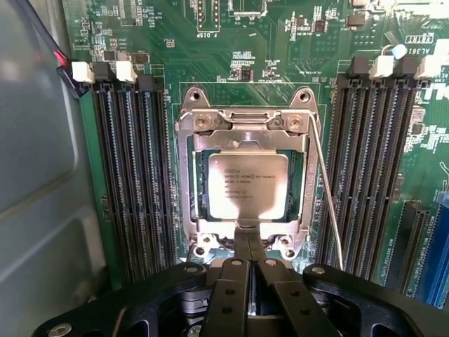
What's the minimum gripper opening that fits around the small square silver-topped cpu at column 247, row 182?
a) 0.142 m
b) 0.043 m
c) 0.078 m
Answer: b)
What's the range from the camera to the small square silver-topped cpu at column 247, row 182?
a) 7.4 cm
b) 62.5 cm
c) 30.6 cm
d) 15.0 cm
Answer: d)
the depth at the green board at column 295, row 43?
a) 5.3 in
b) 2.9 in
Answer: a)
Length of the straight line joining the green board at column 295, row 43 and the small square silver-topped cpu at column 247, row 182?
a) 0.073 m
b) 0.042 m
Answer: a)
